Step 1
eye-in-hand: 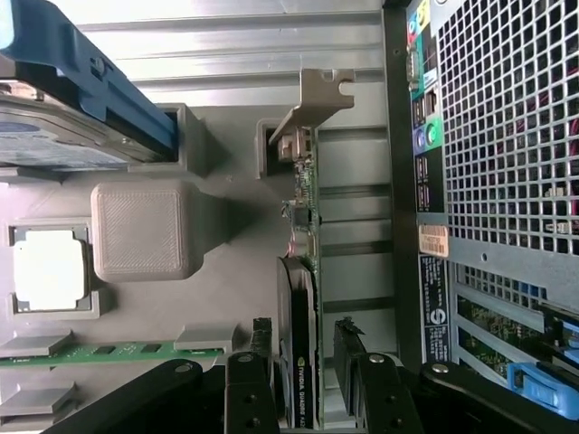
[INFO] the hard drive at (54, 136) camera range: 0.134 metres
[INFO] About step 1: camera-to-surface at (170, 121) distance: 0.192 metres
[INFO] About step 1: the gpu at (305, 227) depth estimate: 0.170 metres
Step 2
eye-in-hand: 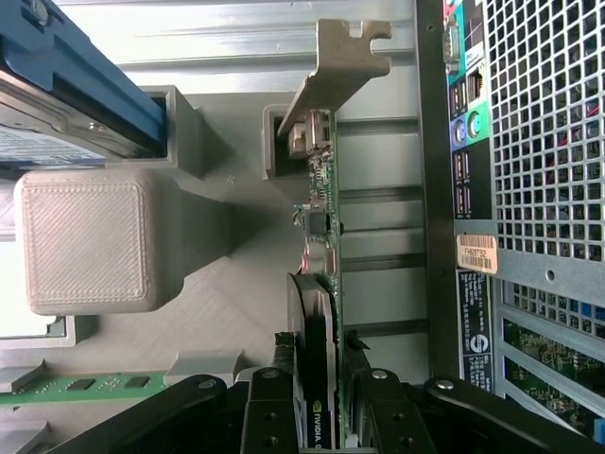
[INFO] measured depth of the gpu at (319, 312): 0.137 metres
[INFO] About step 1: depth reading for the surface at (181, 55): 0.240 metres
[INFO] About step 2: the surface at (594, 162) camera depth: 0.110 metres
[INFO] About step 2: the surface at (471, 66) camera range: 0.174 metres
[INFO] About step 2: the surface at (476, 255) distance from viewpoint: 0.181 metres
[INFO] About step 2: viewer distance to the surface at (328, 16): 0.213 metres
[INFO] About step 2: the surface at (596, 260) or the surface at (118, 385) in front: the surface at (596, 260)
